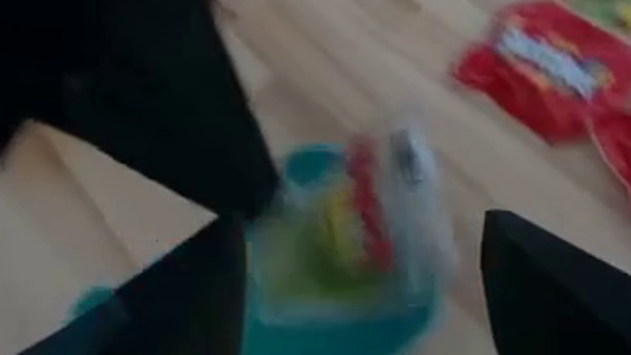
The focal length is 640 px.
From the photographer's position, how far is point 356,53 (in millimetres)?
387

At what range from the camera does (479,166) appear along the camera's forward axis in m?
0.342

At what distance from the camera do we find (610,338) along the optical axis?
0.224ft

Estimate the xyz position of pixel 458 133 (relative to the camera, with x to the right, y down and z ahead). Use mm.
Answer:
(78, -25, 353)

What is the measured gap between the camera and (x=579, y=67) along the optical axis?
0.335m

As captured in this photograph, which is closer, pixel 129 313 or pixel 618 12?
pixel 129 313

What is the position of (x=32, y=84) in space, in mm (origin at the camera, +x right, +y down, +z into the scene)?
(-63, -20, 136)

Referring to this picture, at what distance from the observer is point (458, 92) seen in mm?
363

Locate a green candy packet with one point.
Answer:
(352,227)

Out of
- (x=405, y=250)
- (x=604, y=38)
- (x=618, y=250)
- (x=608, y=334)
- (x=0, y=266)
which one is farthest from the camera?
(x=0, y=266)

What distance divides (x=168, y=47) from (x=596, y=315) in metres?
0.099

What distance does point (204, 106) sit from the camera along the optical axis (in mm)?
136

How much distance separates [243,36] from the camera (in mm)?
409

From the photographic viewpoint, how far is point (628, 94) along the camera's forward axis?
33.0cm

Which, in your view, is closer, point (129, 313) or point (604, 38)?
point (129, 313)

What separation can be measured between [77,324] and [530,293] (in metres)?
0.056

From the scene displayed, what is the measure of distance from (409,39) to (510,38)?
0.061 meters

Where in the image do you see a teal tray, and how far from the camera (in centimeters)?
(313,350), 31.6 centimeters

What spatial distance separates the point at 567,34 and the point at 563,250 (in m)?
0.286
